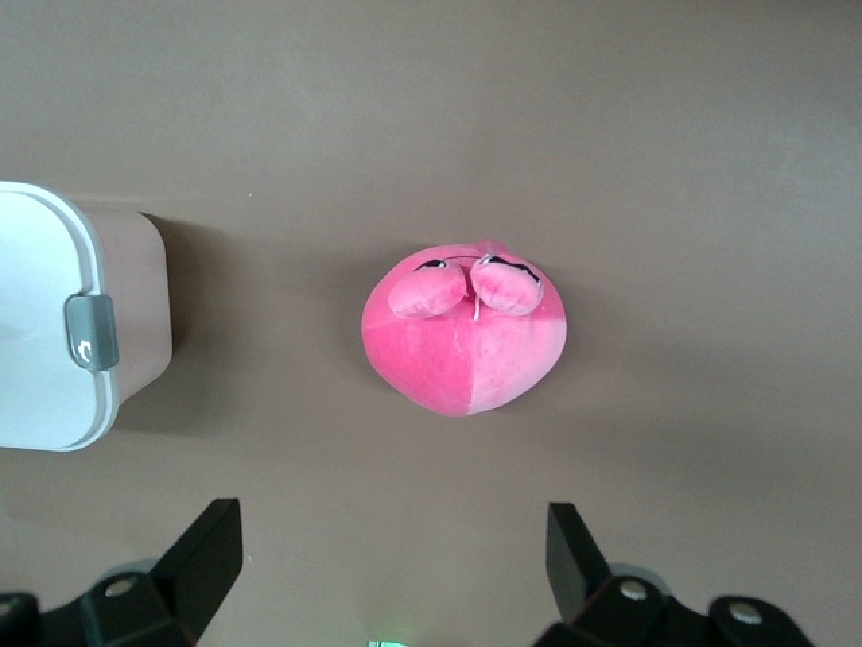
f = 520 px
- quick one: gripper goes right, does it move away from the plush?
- No
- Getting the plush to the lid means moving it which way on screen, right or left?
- Left
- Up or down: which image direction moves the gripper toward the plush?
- Up
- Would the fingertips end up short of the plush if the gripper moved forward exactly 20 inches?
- No
